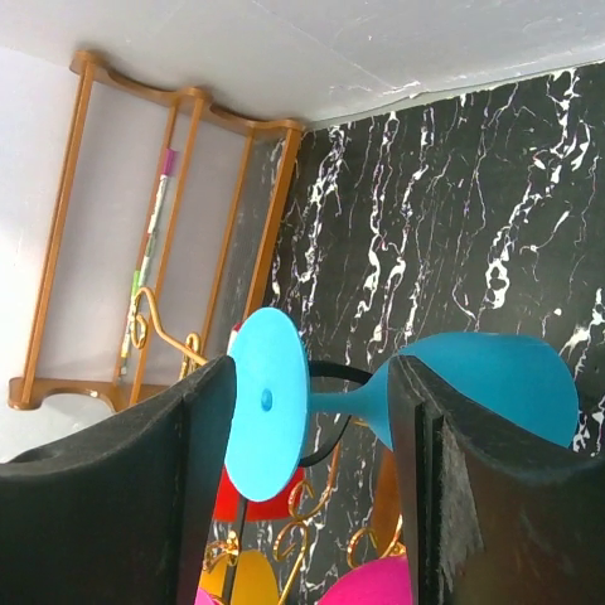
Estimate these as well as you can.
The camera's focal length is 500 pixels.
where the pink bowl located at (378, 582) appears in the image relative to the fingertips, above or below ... below
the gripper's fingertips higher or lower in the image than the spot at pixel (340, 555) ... higher
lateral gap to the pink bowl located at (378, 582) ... right by 1.2 in
